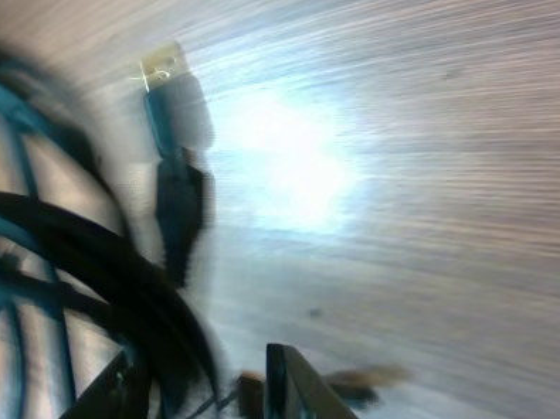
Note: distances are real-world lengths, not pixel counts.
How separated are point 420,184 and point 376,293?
70 mm

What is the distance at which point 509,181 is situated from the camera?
0.25 metres

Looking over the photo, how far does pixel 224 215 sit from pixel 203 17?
0.577ft

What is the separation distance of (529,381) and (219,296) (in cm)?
21.0

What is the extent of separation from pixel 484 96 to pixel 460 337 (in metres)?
0.13

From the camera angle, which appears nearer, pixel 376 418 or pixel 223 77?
pixel 376 418

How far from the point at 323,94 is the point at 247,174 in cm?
8.4

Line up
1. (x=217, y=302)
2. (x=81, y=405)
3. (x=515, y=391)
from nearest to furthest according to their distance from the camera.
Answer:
1. (x=81, y=405)
2. (x=515, y=391)
3. (x=217, y=302)

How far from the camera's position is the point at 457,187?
0.27 metres

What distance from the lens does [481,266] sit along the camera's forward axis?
0.26 m

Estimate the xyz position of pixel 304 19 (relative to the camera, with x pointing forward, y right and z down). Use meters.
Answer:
(0.328, 0.016, -0.136)

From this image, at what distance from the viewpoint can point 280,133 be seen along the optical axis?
0.34m

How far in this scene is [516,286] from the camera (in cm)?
24.7

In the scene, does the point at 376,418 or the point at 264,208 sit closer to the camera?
the point at 376,418

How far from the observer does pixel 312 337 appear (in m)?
0.31

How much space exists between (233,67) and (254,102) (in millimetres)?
40

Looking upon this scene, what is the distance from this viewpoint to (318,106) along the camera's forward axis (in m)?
0.32

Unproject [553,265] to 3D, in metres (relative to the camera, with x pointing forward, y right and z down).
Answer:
(0.238, 0.129, 0.026)

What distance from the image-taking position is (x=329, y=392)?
2.90 inches

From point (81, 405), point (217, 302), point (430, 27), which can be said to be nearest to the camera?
point (81, 405)

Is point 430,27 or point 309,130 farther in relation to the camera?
point 309,130

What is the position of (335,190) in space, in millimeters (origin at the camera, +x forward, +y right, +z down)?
(309, 35, -13)

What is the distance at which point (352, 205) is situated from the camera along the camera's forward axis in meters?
0.30
